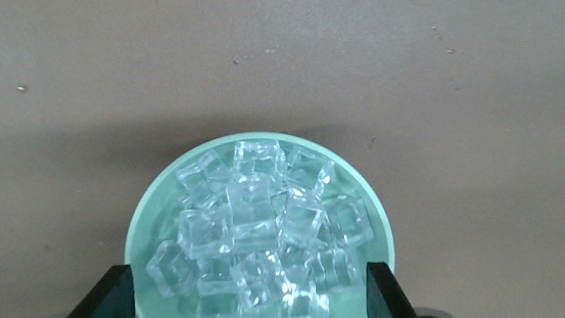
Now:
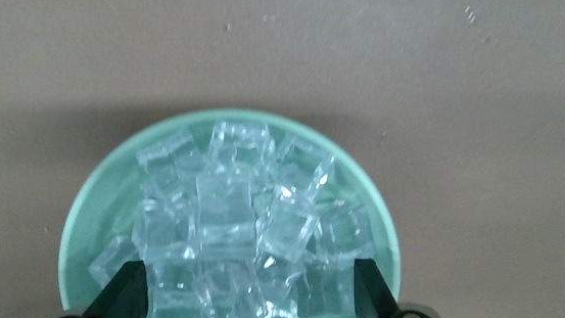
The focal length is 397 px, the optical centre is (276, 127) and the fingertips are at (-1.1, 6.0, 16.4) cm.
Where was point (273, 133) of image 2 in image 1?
[282, 146]
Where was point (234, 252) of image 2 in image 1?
[260, 244]
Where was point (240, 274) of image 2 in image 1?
[267, 261]
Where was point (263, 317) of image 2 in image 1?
[288, 295]
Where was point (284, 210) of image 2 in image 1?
[297, 207]
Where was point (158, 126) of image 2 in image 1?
[191, 151]
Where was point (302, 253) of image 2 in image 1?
[315, 240]
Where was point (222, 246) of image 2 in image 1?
[250, 241]
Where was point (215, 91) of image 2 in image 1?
[231, 114]
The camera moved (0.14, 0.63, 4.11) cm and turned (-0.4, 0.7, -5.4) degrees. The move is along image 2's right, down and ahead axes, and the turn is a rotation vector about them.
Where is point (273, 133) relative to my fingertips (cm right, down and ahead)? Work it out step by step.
Match in image 1: (282, 146)
Lens distortion: small, but the parallax is too slight for a reliable depth
Depth ~ 16.1 cm
Right of the camera = (x - centre x) * depth / focal length = (273 - 276) * 16.1 / 397 = -0.1 cm
Down from the camera = (y - centre y) * depth / focal length = (133 - 127) * 16.1 / 397 = 0.2 cm
From the fingertips = (right, down, depth) - fingertips = (-0.1, 0.2, 16.1) - (-1.1, 6.0, 16.4) = (1.0, -5.8, -0.3) cm
Would closing now pinch that exact spot? no
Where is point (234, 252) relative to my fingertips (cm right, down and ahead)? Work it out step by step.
Match in image 1: (260, 244)
Lens distortion: small
Corrected for the turn = (260, 244) rotated by (0.4, -0.7, 5.4) degrees = (244, 239)
Disparity in y = 239 - 252 = -13 px
Pixels from centre = 239 - 127 = 112 px
Depth = (focal length * move down - pixels from centre * move ahead) / disparity = (397 * 0.63 - 112 * 4.11) / (-13) = (250.11 - 460.32) / (-13) = -210.21 / (-13) = 16.2 cm
Right of the camera = (x - centre x) * depth / focal length = (234 - 276) * 16.2 / 397 = -1.7 cm
Down from the camera = (y - centre y) * depth / focal length = (252 - 127) * 16.2 / 397 = 5.1 cm
From the fingertips = (right, down, depth) - fingertips = (-1.7, 5.1, 16.2) - (-1.1, 6.0, 16.4) = (-0.6, -0.9, -0.2) cm
Would closing now pinch that exact spot? yes
